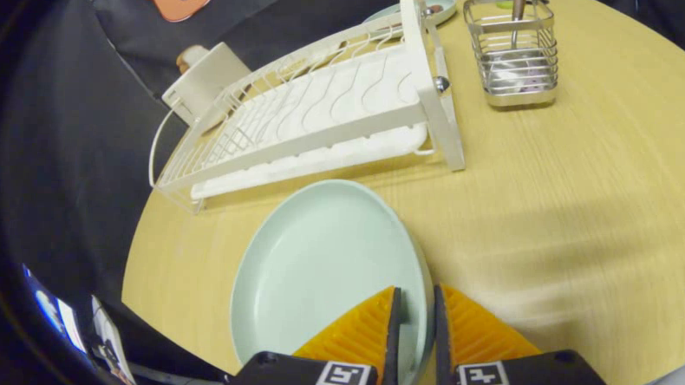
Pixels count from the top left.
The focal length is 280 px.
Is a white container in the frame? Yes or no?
Yes
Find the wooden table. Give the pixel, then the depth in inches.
<620, 190>, 4.3 inches
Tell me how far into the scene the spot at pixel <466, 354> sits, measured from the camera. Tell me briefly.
2.9 inches.
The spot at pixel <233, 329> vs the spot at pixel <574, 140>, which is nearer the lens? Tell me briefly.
That would be the spot at pixel <574, 140>.
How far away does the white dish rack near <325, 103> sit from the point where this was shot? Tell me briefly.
It's about 13.4 inches away.
